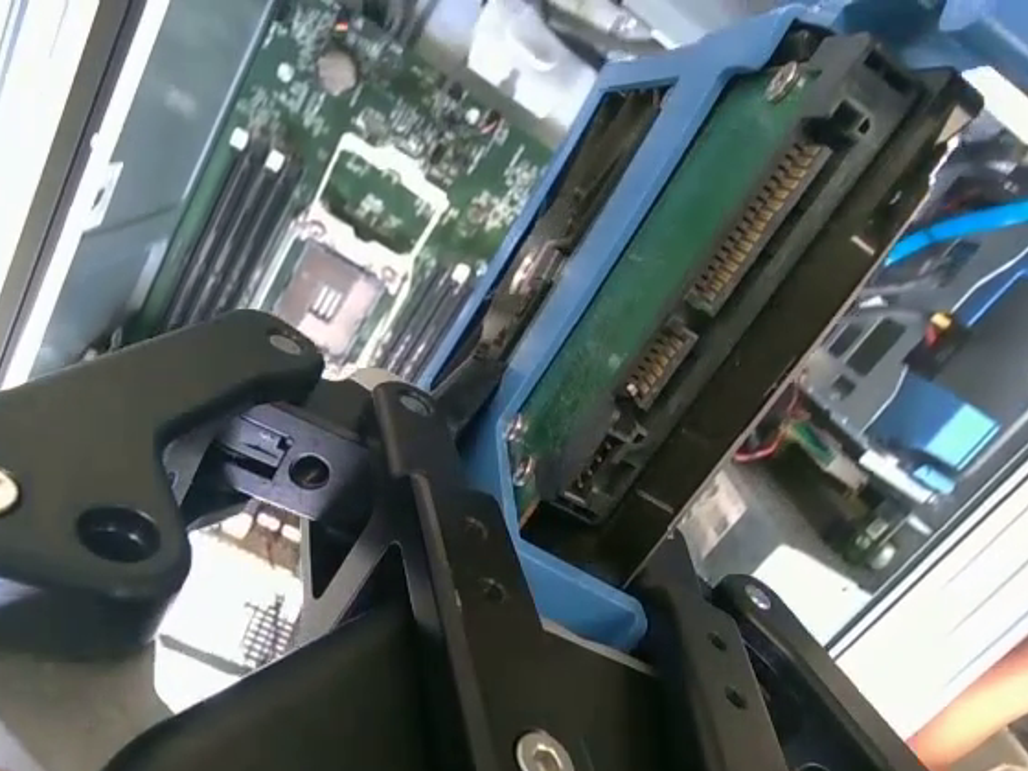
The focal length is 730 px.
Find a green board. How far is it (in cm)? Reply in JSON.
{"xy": [723, 164], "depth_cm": 11.4}
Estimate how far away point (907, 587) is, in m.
0.361
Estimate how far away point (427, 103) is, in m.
0.399
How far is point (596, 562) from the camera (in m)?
0.122
